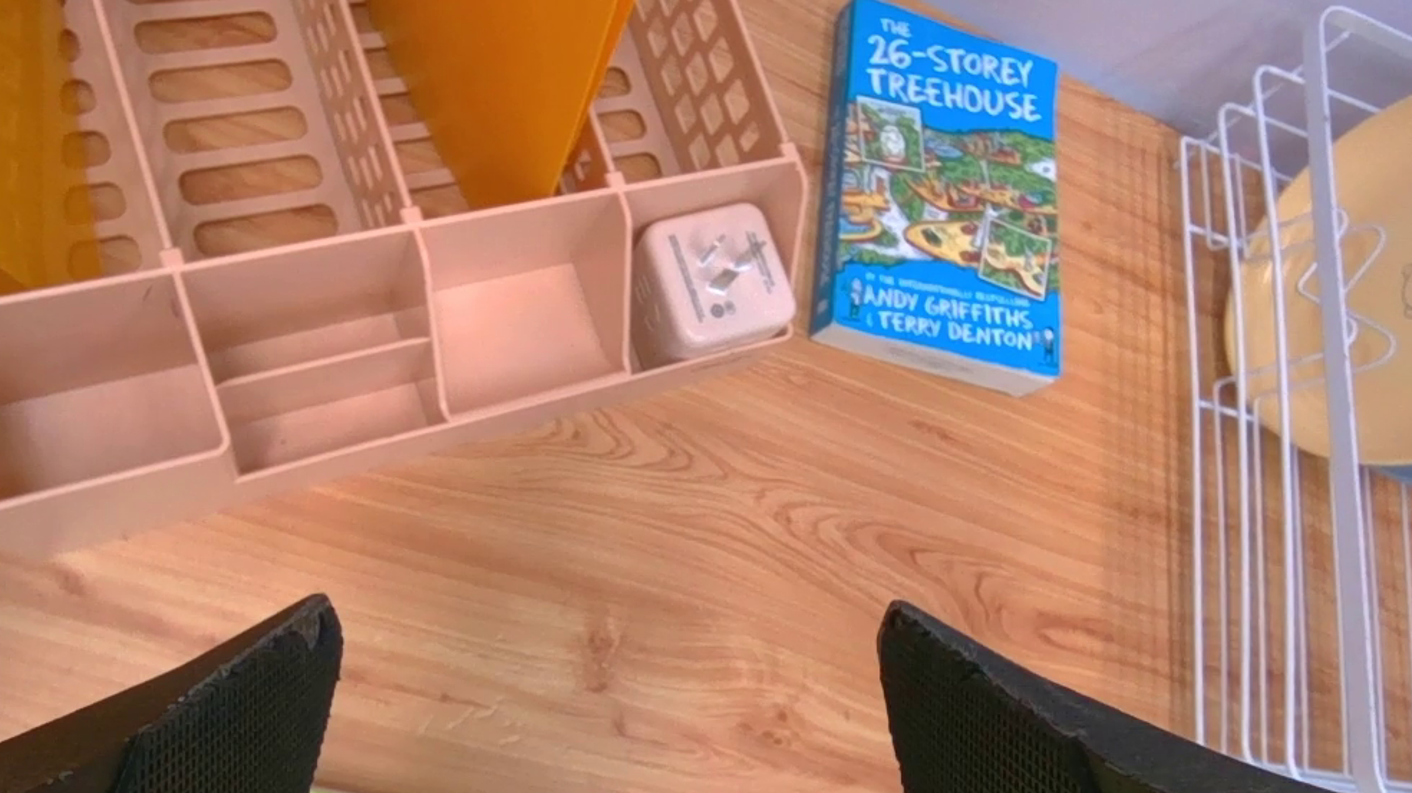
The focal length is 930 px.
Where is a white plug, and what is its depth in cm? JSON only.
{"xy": [711, 281], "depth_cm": 38.8}
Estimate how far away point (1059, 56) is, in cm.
56.1
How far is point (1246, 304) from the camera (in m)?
0.560
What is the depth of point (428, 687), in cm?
38.3
